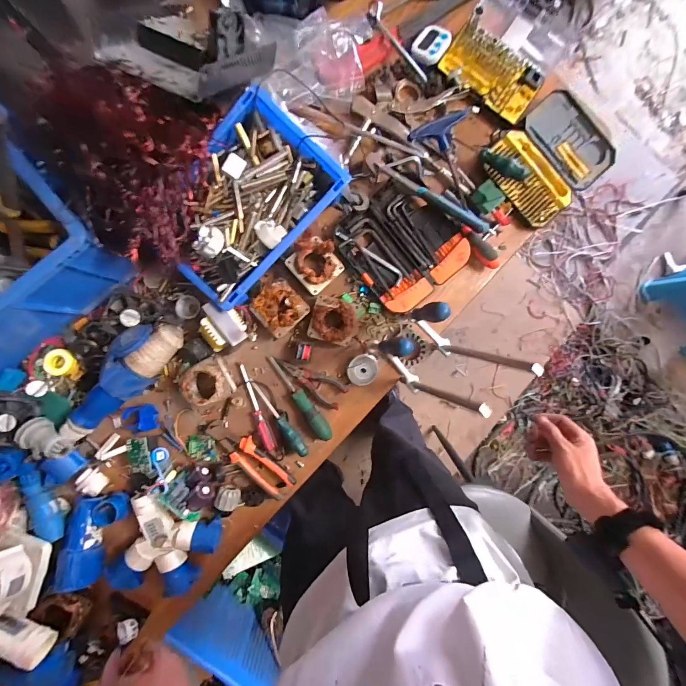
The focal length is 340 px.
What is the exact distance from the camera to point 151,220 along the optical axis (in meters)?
0.52

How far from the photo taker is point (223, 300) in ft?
1.86

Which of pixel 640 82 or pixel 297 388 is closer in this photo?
pixel 297 388

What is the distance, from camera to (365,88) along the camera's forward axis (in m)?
0.65

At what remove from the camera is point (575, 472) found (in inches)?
17.53

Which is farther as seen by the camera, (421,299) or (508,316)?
(508,316)

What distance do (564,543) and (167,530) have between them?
98.0 centimetres

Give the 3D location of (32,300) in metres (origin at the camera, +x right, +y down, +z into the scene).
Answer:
(-0.449, -0.062, 0.493)

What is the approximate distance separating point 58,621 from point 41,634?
3.8 centimetres

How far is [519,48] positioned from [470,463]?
4.332 ft

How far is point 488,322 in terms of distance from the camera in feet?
4.61

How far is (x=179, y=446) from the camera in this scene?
64.8 centimetres

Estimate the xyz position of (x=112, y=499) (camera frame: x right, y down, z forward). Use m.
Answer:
(-0.417, 0.283, 0.616)

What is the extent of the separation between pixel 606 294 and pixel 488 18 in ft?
3.95

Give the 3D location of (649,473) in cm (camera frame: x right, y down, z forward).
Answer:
(136.5, 58.2, 151.7)

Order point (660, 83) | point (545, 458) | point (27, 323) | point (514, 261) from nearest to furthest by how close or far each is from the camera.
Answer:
point (545, 458)
point (27, 323)
point (514, 261)
point (660, 83)

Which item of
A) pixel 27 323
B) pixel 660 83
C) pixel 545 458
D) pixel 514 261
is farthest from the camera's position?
pixel 660 83

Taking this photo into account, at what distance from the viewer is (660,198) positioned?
1503mm

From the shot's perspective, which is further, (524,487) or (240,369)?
(524,487)

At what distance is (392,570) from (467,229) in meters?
0.58

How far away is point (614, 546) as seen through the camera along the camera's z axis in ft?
1.32

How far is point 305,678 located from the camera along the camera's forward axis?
327 mm

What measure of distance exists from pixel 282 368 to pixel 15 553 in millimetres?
516
